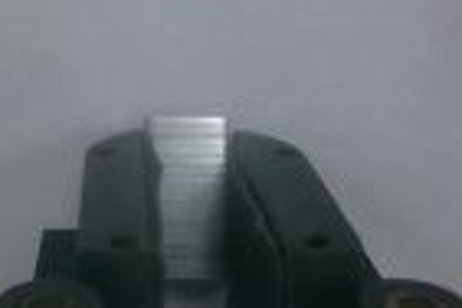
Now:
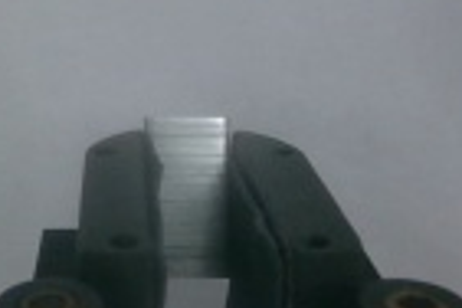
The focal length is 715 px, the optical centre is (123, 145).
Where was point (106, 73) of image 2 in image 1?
[120, 7]
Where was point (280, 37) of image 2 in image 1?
out of view
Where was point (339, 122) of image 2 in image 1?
[396, 77]
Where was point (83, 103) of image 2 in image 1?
[91, 42]
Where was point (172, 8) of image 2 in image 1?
out of view
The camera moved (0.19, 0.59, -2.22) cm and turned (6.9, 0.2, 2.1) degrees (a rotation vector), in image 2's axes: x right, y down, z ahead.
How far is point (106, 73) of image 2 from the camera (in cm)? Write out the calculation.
Match in image 1: (120, 7)
Lens distortion: small
With the camera's turn undone = (120, 7) rotated by (-6.9, -0.2, -2.1) degrees = (114, 95)
Disparity in y = 95 - 73 = 22 px
Pixels from centre = 95 - 145 = -50 px
Depth = (focal length × move down - pixels from centre × move ahead) / disparity = (715 × 0.59 - (-50) × (-2.22)) / 22 = (421.85 - 111) / 22 = 310.85 / 22 = 14.1 cm
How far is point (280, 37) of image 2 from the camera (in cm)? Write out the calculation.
Match in image 1: out of view, so can't triangulate
Depth by eye ≈ 14.2 cm
